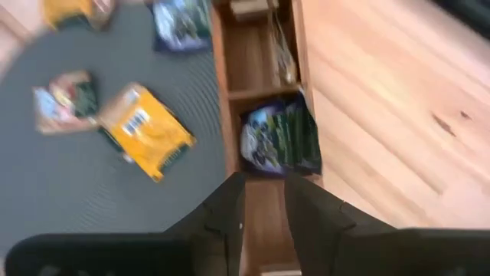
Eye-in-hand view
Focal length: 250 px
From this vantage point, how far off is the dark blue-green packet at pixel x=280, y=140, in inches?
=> about 7.8 in
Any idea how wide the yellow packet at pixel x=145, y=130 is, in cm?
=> about 6.6 cm
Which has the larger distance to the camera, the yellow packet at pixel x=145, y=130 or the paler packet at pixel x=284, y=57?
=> the yellow packet
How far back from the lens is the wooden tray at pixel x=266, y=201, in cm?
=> about 23.0 cm
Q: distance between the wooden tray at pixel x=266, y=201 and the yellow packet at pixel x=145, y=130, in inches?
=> about 5.7 in
